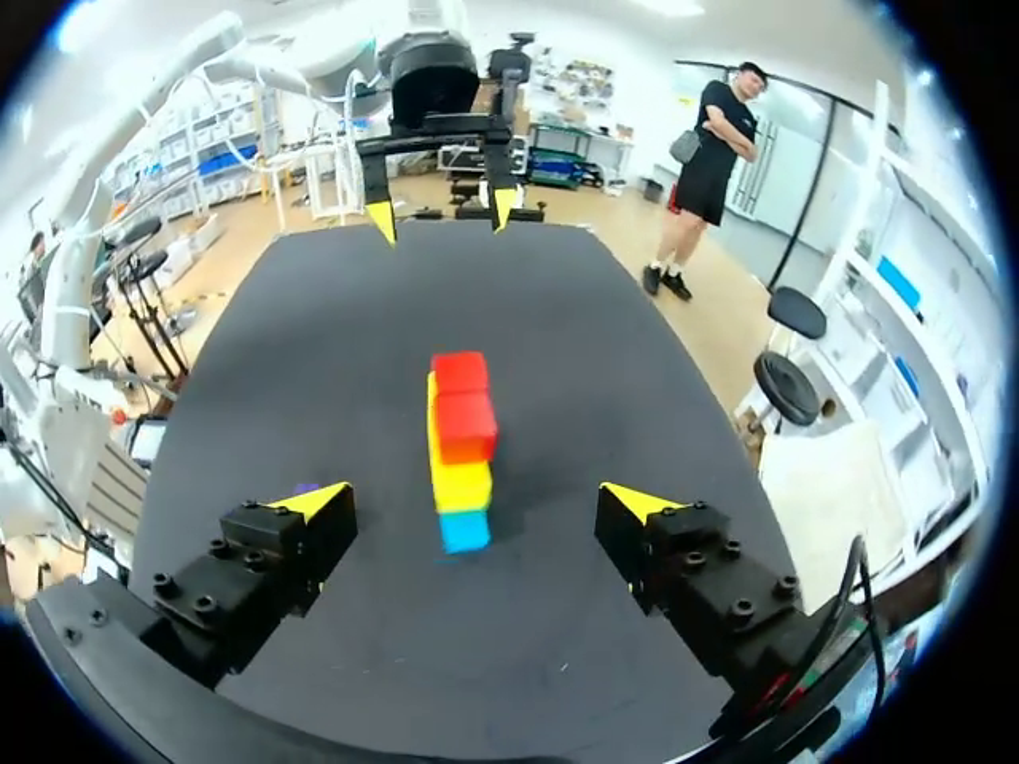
Q1. Can you estimate how wide the red cube at pixel column 465, row 417 actually is?
A1. 0.030 m

Q2. please estimate depth for the blue cube at pixel column 465, row 529
A2. 0.214 m

Q3. How far are the yellow cube at pixel column 462, row 486 and the red cube at pixel column 465, row 417 from each other?
A3. 0.040 m

Q4. what is distance of the red cube at pixel column 465, row 417 to the camera
A4. 0.174 m

